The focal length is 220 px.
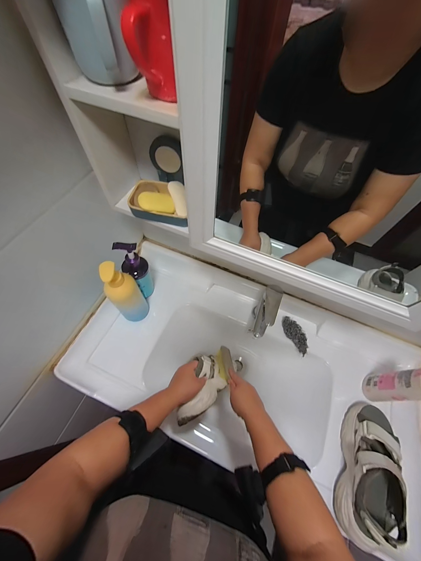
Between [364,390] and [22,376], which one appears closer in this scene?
[22,376]

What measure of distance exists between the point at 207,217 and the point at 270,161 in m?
0.426

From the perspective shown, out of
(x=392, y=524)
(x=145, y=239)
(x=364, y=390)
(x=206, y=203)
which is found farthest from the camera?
(x=145, y=239)

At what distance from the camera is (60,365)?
551mm

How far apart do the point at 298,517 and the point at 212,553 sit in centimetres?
15.0

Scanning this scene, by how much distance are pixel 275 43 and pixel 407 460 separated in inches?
39.58

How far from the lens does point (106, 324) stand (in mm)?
627

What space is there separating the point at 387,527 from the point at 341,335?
0.388 meters

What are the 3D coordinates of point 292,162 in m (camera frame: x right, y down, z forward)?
(0.225, -0.324, 0.594)

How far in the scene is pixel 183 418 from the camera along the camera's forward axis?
46.4 centimetres

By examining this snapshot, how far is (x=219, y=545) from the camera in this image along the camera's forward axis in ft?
0.774

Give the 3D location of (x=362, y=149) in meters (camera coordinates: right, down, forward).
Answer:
(0.360, -0.311, 0.514)

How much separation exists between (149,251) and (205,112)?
545 mm

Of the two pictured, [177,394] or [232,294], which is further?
[232,294]

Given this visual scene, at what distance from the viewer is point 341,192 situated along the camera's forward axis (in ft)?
1.909

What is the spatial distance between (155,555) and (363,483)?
16.71 inches

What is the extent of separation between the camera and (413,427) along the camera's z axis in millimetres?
525

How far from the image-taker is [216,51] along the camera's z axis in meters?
0.190

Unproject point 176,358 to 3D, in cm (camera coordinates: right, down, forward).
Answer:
(-10.0, 23.1, 63.8)

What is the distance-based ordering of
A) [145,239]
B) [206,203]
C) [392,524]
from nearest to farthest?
[206,203]
[392,524]
[145,239]

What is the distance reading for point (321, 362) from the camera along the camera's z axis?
1.935 ft

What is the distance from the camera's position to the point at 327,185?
58.2cm

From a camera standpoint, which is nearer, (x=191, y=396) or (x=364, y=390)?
(x=191, y=396)
